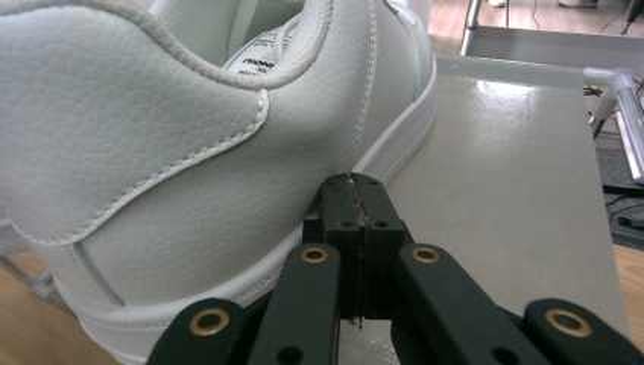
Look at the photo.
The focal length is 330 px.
Of the point at (498,47) and the tray seen at (501,166), which is a longer way from the camera?
=> The point at (498,47).
what is distance of the point at (131,67) to the camera
(in centimeters)
=> 8.4 cm.
So how far away from us is the point at (383,126) in this picture in centimeters?
=> 14.4 cm.
camera to the point at (565,181) distance pls
(in centimeters)
=> 16.5 cm.
What's the as-the-crow-flies distance from the point at (498,47) to the tray seen at (501,166) in centimeters?
=> 160.3 cm.
Work out how far the point at (178,228) is from the camera's viewpoint. (in centimeters)
=> 10.3 cm.
Less than 5 cm from the camera: is that where the point at (286,133) is? (Y/N)
=> N.
